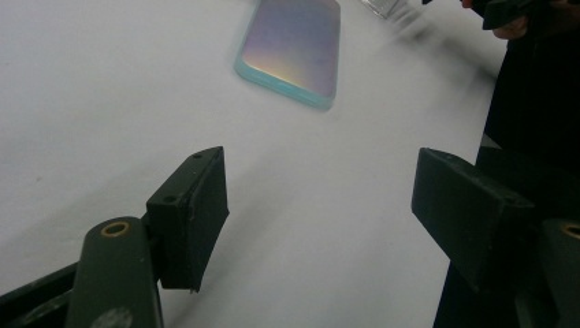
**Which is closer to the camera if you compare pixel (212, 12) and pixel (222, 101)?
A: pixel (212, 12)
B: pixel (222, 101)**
B

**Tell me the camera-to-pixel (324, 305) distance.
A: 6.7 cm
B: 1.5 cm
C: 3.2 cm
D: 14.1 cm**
D

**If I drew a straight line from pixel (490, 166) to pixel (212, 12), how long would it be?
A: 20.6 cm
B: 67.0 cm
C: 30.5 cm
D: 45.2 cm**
C

